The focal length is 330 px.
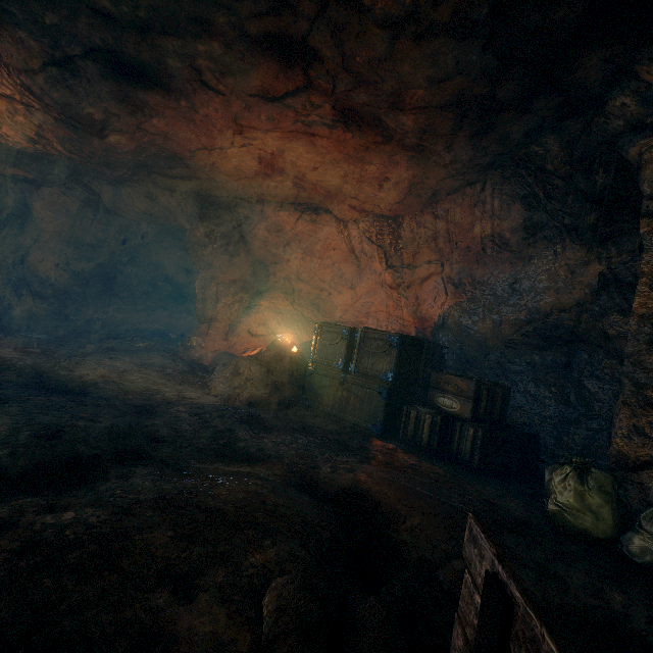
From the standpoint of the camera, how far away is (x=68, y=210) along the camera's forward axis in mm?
11352

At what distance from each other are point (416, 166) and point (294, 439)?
5.40 meters

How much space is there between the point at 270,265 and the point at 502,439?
8.65 m

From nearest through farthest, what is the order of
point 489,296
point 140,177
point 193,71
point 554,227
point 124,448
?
1. point 124,448
2. point 193,71
3. point 554,227
4. point 489,296
5. point 140,177

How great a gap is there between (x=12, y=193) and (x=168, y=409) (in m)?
12.3

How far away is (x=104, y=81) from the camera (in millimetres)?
5094

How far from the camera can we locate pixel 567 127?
4.56 metres

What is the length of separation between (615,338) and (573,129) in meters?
3.04

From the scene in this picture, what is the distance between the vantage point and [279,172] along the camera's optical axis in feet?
25.2

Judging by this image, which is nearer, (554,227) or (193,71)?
(193,71)

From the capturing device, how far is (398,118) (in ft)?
15.7

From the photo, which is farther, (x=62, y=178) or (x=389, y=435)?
(x=62, y=178)

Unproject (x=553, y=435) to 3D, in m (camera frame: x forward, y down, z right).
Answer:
(5.27, 1.75, 3.66)

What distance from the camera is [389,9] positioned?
331 centimetres

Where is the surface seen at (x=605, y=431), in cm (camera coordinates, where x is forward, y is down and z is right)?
(482, 154, 412)

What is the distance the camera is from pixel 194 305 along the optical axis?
20.0m

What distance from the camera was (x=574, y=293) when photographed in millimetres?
5207

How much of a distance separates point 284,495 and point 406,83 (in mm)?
4892

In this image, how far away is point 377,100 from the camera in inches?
176

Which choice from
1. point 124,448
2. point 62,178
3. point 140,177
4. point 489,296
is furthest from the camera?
point 62,178

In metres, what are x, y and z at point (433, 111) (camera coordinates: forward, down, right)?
(4.53, -2.98, 1.48)

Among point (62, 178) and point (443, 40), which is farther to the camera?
point (62, 178)

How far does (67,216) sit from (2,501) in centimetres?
1255
